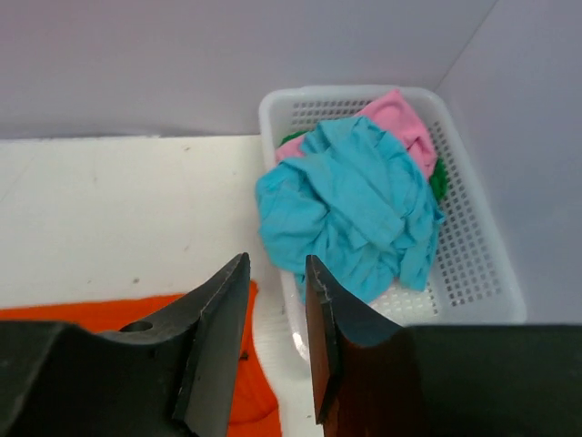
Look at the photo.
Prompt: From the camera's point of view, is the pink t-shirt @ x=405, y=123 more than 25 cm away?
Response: yes

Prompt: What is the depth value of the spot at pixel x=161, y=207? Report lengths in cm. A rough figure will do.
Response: 49 cm

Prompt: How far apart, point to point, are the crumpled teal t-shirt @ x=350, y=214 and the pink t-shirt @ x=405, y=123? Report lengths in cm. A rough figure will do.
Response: 17 cm

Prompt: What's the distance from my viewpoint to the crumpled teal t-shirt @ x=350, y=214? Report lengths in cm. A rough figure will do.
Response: 40 cm

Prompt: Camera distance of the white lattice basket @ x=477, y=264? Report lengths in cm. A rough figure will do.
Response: 44 cm

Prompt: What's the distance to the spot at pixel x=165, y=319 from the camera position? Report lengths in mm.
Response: 81 mm

